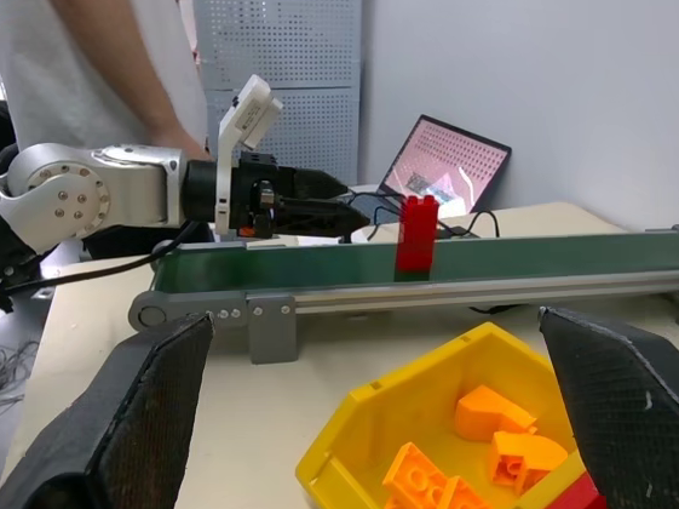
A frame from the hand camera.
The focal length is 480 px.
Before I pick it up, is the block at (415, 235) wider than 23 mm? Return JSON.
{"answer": true}

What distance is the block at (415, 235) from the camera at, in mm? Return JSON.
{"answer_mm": 427}

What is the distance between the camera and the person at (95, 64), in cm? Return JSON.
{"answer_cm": 65.9}

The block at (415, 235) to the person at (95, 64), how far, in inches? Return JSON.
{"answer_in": 21.1}

